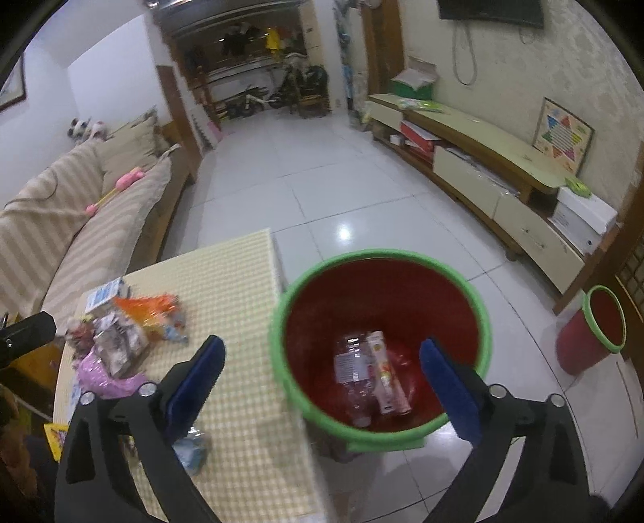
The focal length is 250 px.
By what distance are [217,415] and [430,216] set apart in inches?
46.13

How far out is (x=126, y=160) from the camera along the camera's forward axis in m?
1.125

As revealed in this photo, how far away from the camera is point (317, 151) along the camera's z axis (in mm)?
1814

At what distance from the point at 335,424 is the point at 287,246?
0.938 m

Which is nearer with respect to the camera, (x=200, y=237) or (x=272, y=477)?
(x=272, y=477)

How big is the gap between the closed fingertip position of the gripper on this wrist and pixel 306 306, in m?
0.191

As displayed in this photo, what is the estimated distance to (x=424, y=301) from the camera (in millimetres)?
345

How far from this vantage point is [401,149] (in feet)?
4.820

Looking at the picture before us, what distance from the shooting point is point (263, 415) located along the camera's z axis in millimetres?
230

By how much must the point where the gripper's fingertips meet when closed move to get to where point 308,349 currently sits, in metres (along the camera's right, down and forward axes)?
(-0.020, 0.078, 0.221)

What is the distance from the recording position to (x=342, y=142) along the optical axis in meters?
1.891

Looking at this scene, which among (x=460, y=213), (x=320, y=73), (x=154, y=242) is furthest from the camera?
(x=320, y=73)

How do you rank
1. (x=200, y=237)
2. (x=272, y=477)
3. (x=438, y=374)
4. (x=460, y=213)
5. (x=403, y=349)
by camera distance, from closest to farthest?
(x=438, y=374), (x=272, y=477), (x=403, y=349), (x=460, y=213), (x=200, y=237)

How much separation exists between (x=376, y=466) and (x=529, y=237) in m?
0.968

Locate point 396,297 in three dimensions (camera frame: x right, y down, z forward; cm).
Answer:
(11.6, 4.2, 37.3)

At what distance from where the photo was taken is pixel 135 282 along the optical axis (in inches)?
15.92

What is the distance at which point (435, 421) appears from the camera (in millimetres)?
185

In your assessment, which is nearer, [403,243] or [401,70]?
[403,243]

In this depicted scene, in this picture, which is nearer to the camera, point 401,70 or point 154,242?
point 154,242

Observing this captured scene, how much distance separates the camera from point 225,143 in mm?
2515

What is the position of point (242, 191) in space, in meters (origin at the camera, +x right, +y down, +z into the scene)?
(-0.529, -0.529, 1.525)

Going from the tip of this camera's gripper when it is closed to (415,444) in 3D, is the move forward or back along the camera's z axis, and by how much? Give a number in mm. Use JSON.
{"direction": "forward", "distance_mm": 55}

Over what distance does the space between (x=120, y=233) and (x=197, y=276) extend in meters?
0.654

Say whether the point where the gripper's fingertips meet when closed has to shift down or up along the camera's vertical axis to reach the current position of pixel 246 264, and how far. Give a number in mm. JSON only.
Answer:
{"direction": "up", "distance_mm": 47}

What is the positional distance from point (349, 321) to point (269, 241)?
193 mm

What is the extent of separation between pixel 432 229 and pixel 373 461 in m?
0.951

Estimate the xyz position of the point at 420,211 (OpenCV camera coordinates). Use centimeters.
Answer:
(48.8, -29.9, 114.3)
